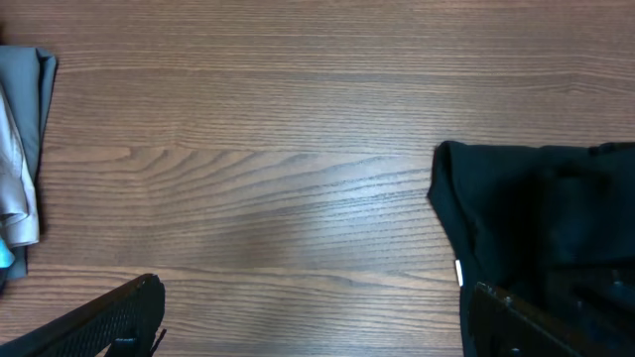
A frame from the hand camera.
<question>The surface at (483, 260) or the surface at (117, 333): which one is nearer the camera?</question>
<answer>surface at (117, 333)</answer>
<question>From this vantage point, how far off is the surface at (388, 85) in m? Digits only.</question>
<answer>0.355</answer>
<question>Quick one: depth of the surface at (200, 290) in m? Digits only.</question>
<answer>0.322</answer>
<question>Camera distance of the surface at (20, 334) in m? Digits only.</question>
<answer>0.312</answer>
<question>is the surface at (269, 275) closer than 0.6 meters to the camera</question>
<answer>Yes</answer>
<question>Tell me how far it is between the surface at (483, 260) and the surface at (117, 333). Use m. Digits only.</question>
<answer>0.333</answer>
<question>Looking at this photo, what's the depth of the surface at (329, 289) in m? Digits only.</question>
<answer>0.325</answer>
